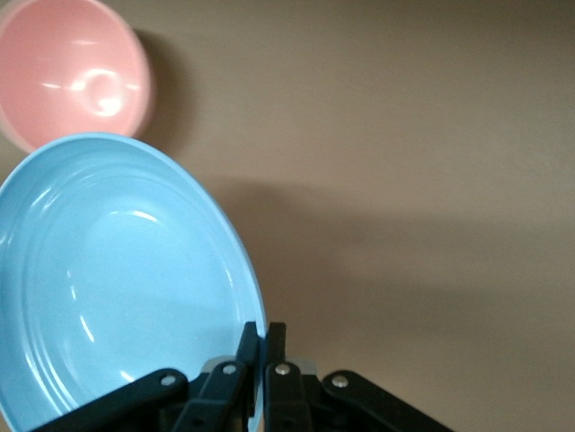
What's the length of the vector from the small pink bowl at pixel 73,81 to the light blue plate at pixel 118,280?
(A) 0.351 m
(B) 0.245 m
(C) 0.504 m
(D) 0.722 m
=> (B)
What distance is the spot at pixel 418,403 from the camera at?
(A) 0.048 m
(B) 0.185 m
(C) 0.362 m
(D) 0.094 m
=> (C)
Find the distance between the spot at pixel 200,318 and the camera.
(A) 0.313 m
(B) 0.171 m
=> (B)
